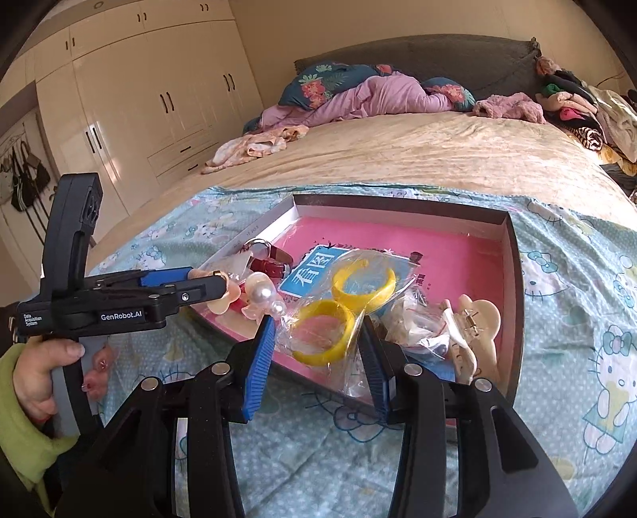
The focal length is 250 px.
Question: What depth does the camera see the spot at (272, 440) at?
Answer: ~0.136 m

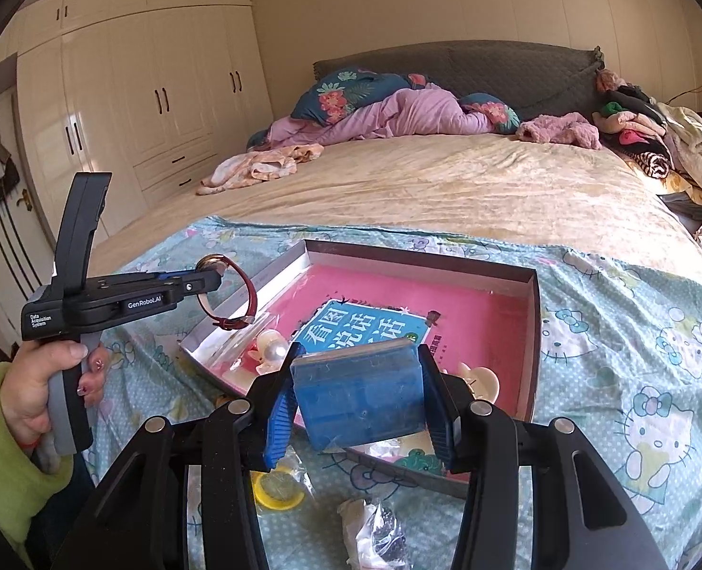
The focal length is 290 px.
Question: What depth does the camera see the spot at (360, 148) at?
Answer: ~1.172 m

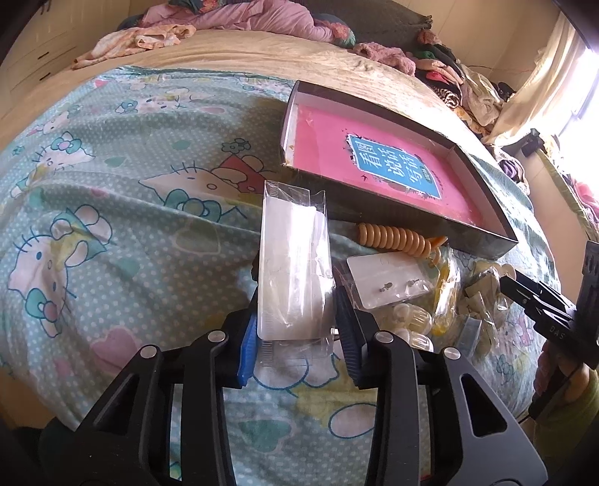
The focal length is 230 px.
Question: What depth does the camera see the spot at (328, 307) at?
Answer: ~0.107 m

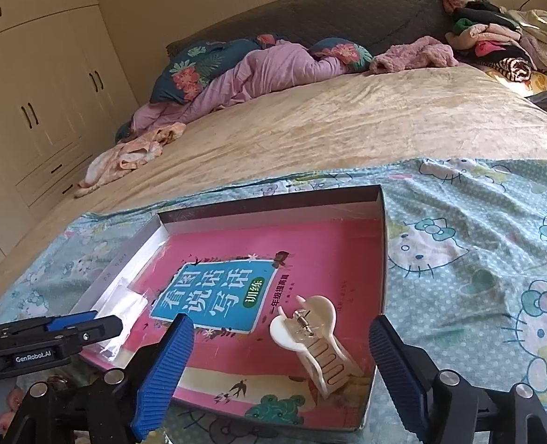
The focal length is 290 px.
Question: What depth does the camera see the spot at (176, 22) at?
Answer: ~1.972 m

